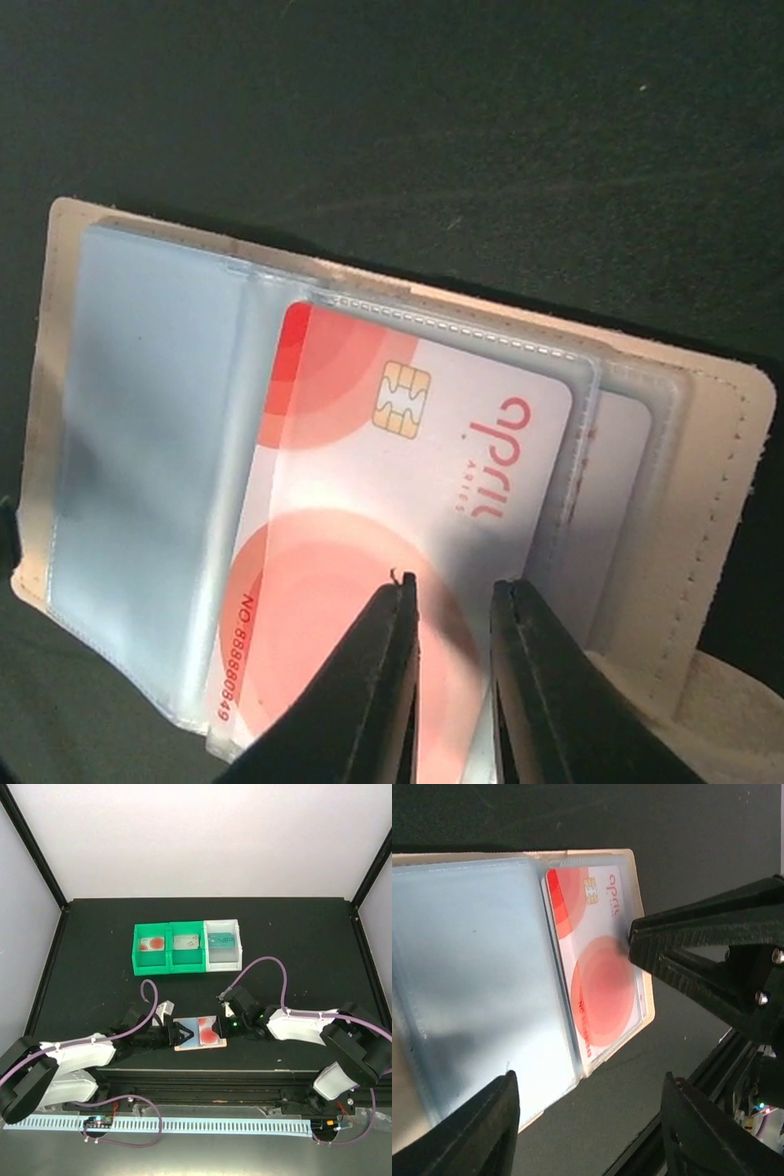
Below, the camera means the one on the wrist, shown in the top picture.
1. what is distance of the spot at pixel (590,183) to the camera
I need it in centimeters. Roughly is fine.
about 10 cm
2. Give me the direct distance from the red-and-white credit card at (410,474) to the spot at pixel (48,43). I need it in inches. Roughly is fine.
about 6 in
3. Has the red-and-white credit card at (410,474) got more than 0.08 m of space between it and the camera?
yes
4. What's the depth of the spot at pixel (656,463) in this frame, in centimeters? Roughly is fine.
about 8 cm
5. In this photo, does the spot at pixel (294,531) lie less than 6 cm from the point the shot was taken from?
no
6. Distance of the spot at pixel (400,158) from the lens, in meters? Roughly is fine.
about 0.11 m
